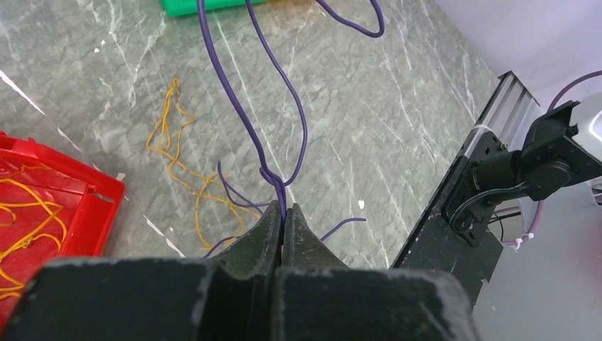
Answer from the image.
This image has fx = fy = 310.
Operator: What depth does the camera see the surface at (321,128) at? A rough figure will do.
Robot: around 361 mm
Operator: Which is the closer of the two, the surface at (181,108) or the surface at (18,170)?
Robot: the surface at (18,170)
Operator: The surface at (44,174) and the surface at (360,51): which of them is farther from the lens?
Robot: the surface at (360,51)
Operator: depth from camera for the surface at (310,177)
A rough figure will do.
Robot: around 335 mm
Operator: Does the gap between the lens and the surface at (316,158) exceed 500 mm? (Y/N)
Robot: N
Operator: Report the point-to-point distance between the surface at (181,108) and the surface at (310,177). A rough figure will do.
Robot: around 149 mm
